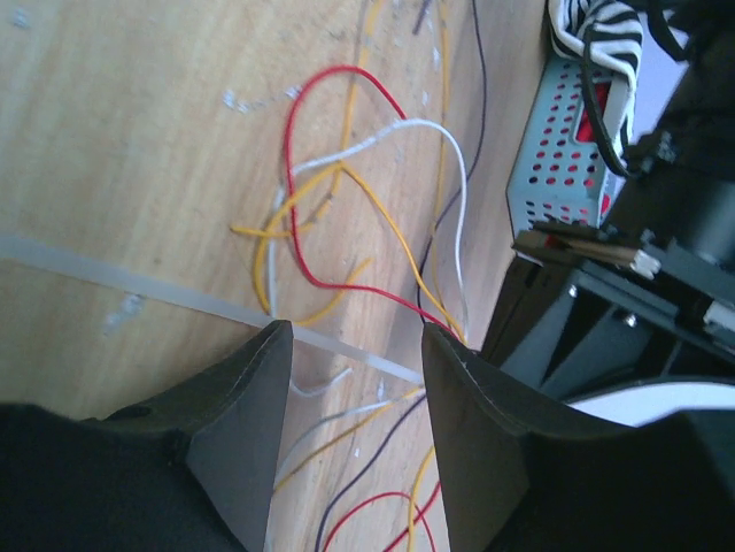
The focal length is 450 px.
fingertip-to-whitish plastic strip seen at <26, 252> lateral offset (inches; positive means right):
-2.5
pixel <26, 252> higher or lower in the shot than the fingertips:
higher
